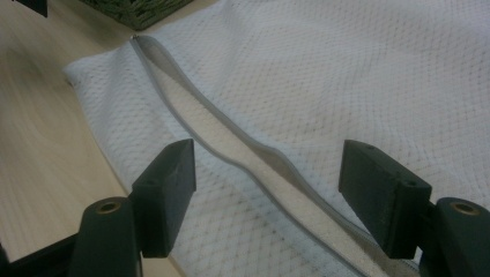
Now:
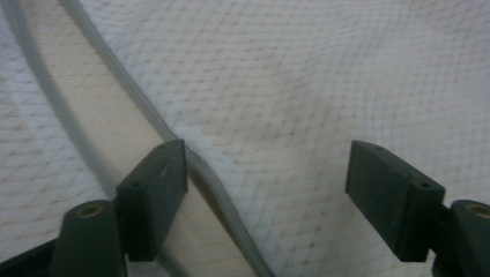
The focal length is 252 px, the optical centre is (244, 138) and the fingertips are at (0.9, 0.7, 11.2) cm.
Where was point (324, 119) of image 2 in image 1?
[341, 115]
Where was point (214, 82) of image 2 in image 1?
[270, 107]
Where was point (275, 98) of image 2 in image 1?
[309, 110]
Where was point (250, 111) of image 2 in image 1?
[294, 118]
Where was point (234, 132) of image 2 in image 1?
[287, 131]
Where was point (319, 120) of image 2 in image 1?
[338, 117]
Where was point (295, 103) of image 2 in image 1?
[321, 110]
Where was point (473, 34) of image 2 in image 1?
[434, 50]
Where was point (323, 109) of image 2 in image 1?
[339, 110]
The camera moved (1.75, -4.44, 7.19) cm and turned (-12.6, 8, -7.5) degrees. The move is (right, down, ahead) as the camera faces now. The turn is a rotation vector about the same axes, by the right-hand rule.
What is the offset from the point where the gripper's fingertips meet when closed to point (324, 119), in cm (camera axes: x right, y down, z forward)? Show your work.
Same point in image 1: (341, 115)
Lens distortion: small
With the camera's turn undone = (341, 115) rotated by (12.6, -8, 7.5) degrees = (311, 70)
Parallax in y = 70 - 119 = -49 px
Pixels from centre = 70 - 138 = -68 px
Depth = (focal length * move down - pixels from centre * move ahead) / parallax = (252 * (-4.44) - (-68) * 7.19) / (-49) = (-1118.88 - (-488.92)) / (-49) = -629.96 / (-49) = 12.9 cm
Right of the camera = (x - centre x) * depth / focal length = (324 - 244) * 12.9 / 252 = 4.1 cm
Down from the camera = (y - centre y) * depth / focal length = (119 - 138) * 12.9 / 252 = -1.0 cm
From the fingertips = (right, down, depth) - fingertips = (4.1, -1.0, 12.9) - (0.9, 0.7, 11.2) = (3.2, -1.7, 1.7) cm
Would the fingertips close on that exact spot? no
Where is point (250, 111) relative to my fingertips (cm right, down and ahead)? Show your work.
Same point in image 1: (294, 118)
Lens distortion: small
With the camera's turn undone = (294, 118) rotated by (12.6, -8, 7.5) degrees = (265, 66)
Parallax in y = 66 - 111 = -45 px
Pixels from centre = 66 - 138 = -72 px
Depth = (focal length * move down - pixels from centre * move ahead) / parallax = (252 * (-4.44) - (-72) * 7.19) / (-45) = (-1118.88 - (-517.68)) / (-45) = -601.2 / (-45) = 13.4 cm
Right of the camera = (x - centre x) * depth / focal length = (250 - 244) * 13.4 / 252 = 0.3 cm
Down from the camera = (y - centre y) * depth / focal length = (111 - 138) * 13.4 / 252 = -1.4 cm
From the fingertips = (right, down, depth) - fingertips = (0.3, -1.4, 13.4) - (0.9, 0.7, 11.2) = (-0.6, -2.1, 2.2) cm
Would the fingertips close on that exact spot? no
